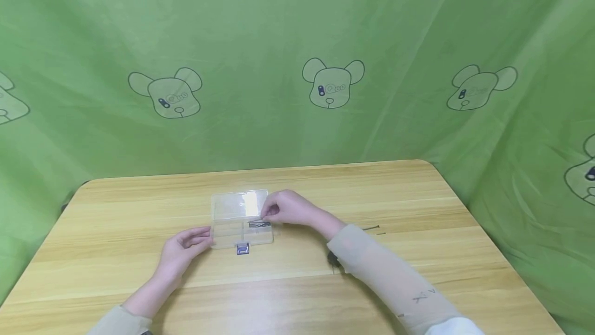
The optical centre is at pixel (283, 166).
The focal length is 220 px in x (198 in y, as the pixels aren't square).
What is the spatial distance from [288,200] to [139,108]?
14.17 inches

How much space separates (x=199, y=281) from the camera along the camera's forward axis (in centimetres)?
44.2

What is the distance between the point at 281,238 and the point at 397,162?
1.407ft

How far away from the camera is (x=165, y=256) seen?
415 mm

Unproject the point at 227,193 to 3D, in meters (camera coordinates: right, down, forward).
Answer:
(-0.142, 0.076, 0.568)

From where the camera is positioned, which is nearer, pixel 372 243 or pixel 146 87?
pixel 372 243

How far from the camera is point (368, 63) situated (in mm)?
426

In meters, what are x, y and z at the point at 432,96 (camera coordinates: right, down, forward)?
(0.335, -0.174, 0.506)

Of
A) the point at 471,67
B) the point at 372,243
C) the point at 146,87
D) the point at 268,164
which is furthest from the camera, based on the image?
the point at 268,164

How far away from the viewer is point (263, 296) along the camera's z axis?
424 mm

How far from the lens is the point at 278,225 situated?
527 mm

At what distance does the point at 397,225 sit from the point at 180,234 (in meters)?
0.485

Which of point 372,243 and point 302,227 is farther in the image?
point 302,227

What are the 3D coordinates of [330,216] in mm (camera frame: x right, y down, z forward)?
(91, 108, 432)

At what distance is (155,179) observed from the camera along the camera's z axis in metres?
0.599

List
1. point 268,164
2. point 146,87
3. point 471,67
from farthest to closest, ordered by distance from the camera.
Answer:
point 268,164 → point 471,67 → point 146,87

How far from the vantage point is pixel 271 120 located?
51.6 cm

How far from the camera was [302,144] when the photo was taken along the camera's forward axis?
58.7 centimetres

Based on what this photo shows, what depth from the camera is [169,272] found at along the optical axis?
1.283 feet

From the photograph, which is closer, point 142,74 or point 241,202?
point 142,74

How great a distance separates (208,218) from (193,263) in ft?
0.368

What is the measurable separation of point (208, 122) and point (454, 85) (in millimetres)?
543

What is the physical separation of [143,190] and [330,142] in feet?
1.638
